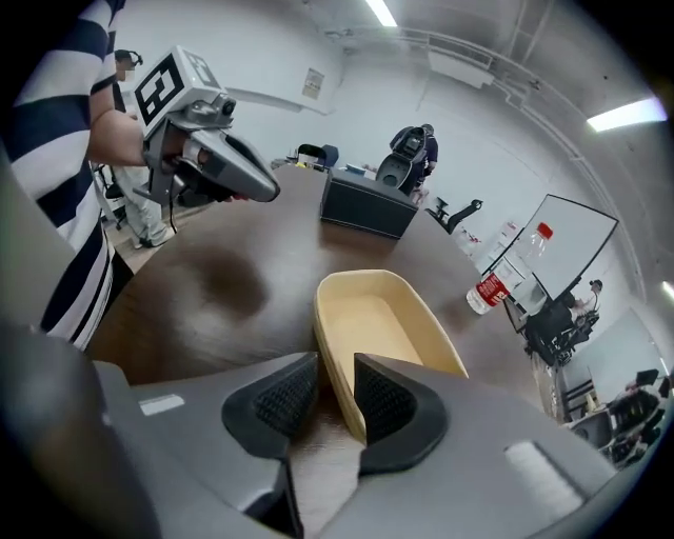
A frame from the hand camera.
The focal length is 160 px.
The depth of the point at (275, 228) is 27.1 cm.
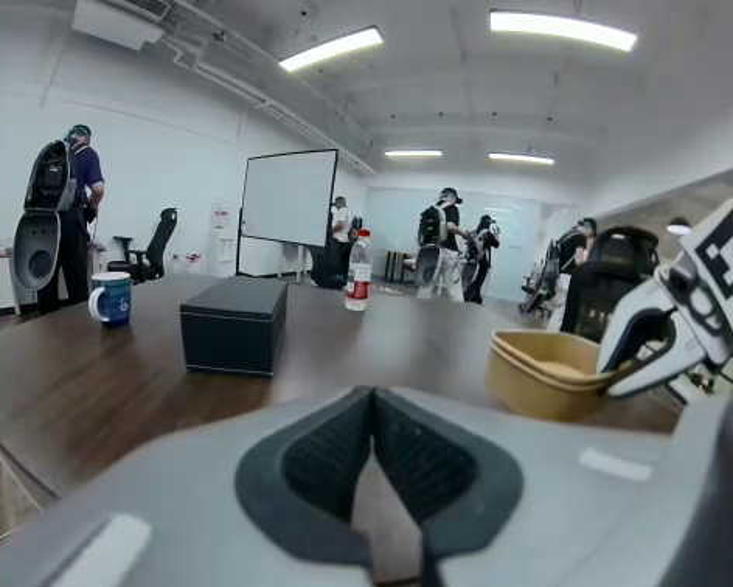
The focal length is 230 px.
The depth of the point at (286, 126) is 370.2 cm.
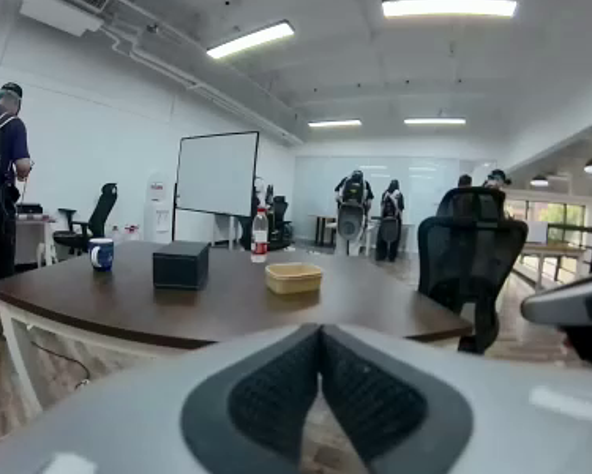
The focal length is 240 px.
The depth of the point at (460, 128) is 471.8 cm.
